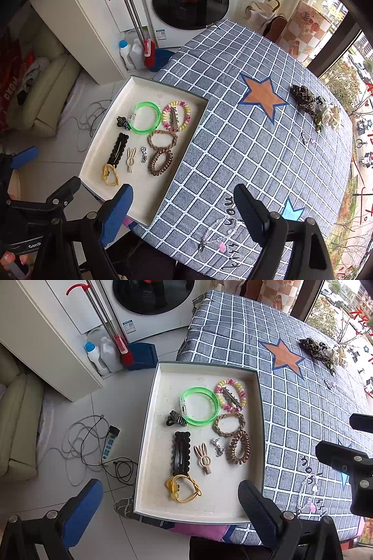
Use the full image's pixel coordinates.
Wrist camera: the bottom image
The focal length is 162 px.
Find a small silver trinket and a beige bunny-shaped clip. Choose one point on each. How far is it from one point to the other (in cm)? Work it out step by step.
Small silver trinket: at (218, 447), depth ≈ 28.5 cm
Beige bunny-shaped clip: at (202, 458), depth ≈ 28.3 cm
Gap in the image plane ≈ 3.5 cm
Depth gap = 28.5 − 28.3 = 0.2 cm
Straight-line distance = √(gap in the image plane² + depth gap²) = √(3.5² + 0.2²) = 3.5 cm
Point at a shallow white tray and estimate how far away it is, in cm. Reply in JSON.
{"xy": [151, 422], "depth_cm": 31.1}
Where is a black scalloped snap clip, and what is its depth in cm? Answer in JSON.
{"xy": [182, 454], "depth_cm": 28.5}
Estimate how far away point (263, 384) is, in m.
0.315
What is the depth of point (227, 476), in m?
0.271
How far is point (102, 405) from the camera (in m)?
1.001
